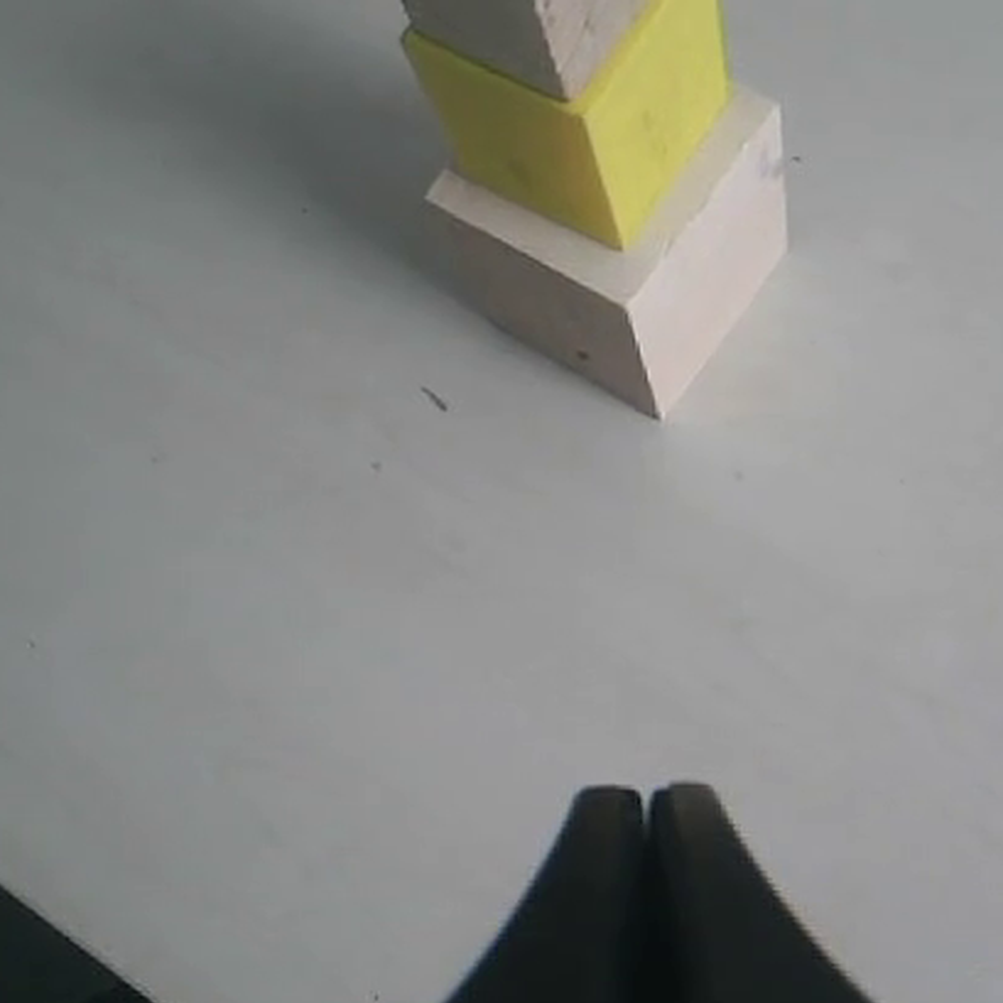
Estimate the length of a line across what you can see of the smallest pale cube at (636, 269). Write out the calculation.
Physical size ≈ 10.8 cm
Edges: (486, 313), (785, 226)
Size in pixels = √((785 − 486)² + (313 − 226)²) = 311 px
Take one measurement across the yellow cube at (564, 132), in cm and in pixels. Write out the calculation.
Physical size ≈ 7.9 cm
Edges: (453, 146), (720, 113)
Size in pixels = √((720 − 453)² + (146 − 113)²) = 269 px
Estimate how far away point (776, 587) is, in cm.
39.5
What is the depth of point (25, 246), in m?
0.492
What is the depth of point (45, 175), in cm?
50.3
